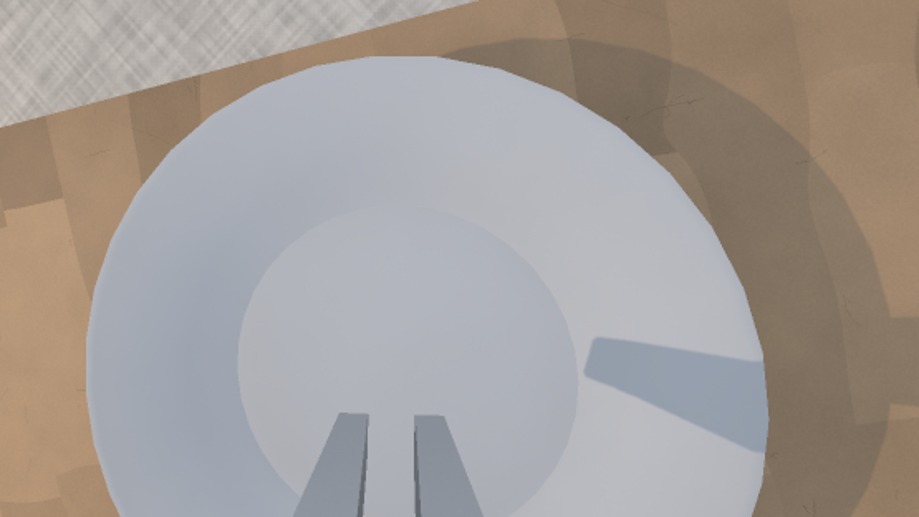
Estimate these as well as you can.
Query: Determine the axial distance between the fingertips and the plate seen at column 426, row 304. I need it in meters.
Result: 0.041 meters
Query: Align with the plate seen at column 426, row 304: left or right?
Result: Right
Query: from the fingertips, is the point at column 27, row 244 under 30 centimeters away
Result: Yes
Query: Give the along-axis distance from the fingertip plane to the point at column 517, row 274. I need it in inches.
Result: 1.5 inches
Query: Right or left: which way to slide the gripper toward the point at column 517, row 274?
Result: Right
